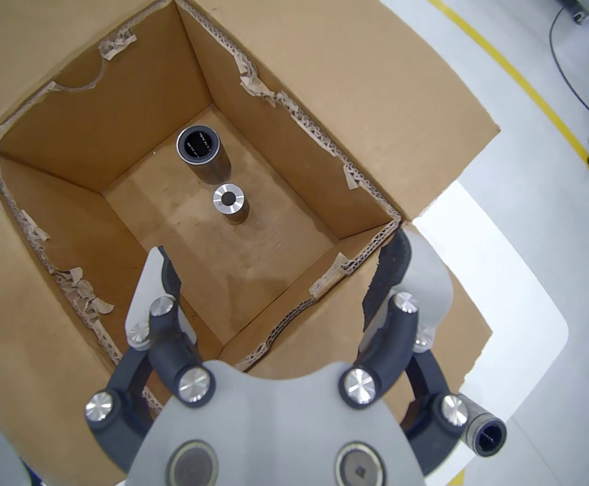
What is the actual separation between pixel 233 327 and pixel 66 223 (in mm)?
218

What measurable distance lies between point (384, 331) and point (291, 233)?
24.6cm

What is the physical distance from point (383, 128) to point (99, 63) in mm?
267

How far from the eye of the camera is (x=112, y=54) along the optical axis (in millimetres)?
189

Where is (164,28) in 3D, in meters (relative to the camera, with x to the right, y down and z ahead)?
(-0.121, -0.207, 0.207)

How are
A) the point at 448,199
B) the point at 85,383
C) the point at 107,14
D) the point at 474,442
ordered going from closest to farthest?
1. the point at 85,383
2. the point at 107,14
3. the point at 474,442
4. the point at 448,199

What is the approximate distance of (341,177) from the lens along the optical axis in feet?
0.620

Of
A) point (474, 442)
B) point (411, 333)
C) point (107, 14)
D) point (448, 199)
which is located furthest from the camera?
point (448, 199)

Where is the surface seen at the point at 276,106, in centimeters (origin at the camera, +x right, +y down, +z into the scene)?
(-0.7, -11.1, 18.9)

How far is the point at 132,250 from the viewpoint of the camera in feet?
0.913

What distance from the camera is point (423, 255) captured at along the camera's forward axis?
82 millimetres

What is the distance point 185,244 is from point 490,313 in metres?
0.472

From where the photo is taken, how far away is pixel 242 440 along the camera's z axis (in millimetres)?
46

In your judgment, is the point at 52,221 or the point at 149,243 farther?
the point at 149,243

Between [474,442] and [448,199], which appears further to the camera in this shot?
[448,199]

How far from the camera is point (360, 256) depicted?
0.540 ft

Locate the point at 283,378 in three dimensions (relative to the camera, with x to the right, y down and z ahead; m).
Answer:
(-0.001, 0.100, 0.149)

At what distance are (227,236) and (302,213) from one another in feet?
0.365

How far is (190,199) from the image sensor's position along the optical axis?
0.317 m

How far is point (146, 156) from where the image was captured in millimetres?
323

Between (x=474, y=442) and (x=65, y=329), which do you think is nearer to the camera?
(x=65, y=329)

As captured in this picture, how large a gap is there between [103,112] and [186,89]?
4.14 inches

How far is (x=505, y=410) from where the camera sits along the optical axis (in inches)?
11.46
